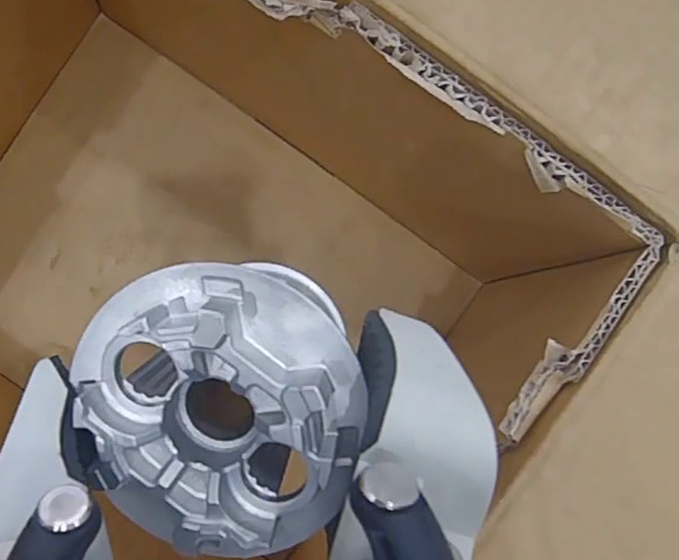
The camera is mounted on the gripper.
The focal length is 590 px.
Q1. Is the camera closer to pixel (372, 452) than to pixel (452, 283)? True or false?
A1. true

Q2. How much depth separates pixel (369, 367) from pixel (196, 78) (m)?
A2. Pixel (196, 78) is farther by 0.247 m.

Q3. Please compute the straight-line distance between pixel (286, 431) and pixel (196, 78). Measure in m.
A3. The distance is about 0.309 m.

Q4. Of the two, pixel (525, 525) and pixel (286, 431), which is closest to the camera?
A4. Pretty sure it's pixel (286, 431).

